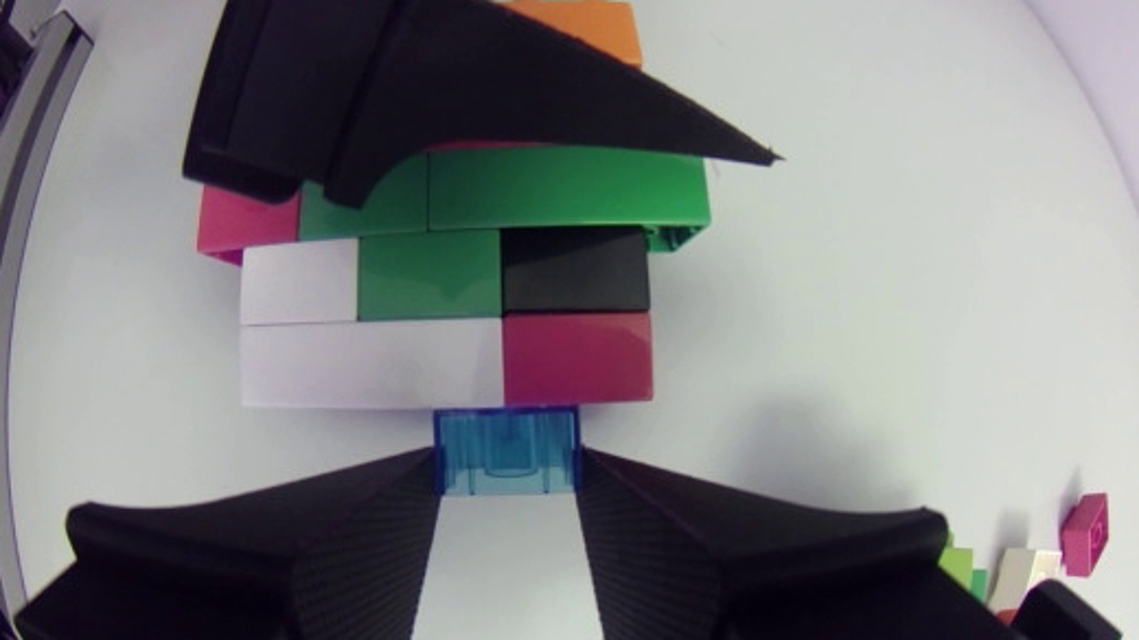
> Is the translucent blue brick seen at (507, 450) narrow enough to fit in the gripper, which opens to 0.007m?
No.
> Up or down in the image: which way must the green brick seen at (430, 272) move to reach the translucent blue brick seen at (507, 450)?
Down.
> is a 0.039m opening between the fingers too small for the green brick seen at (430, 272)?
No.
